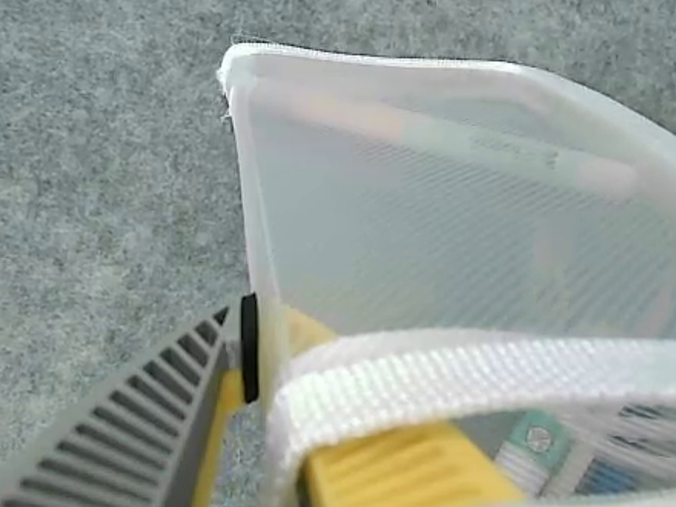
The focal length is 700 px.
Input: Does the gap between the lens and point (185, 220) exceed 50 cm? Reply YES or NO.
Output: NO
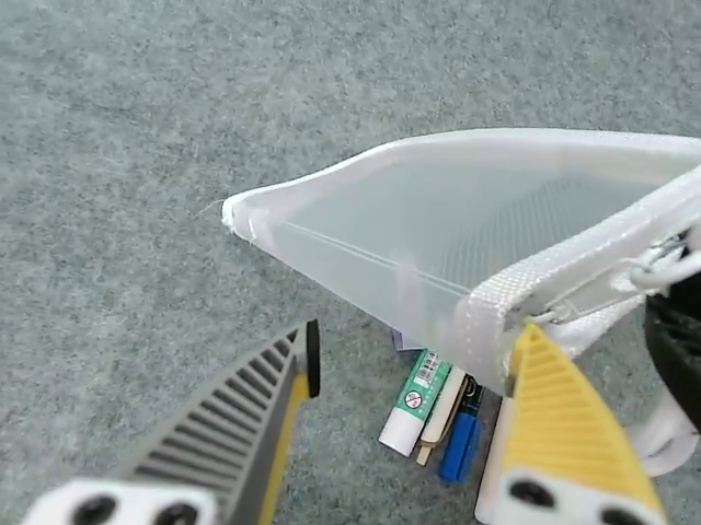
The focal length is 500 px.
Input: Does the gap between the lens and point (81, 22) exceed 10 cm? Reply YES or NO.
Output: YES
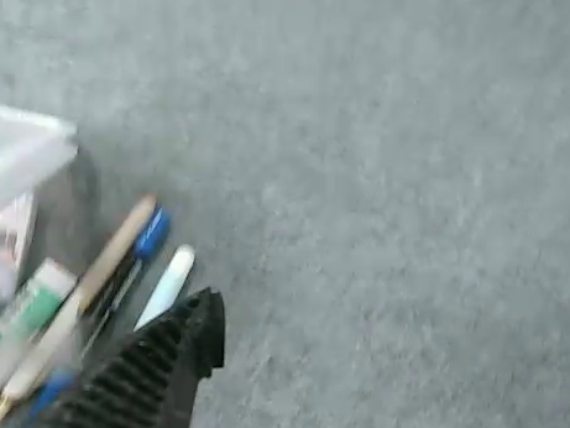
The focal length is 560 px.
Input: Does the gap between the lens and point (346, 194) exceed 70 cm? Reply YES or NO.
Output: NO
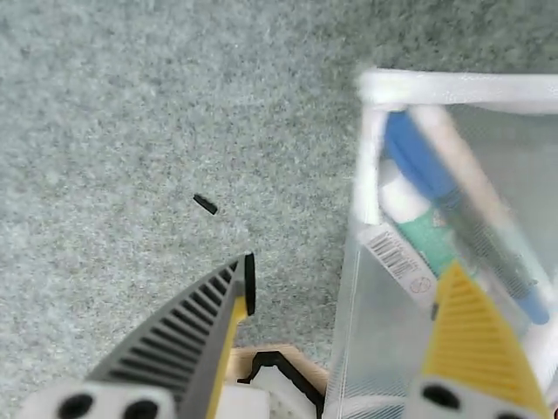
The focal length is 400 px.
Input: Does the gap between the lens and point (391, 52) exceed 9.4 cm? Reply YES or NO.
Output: YES
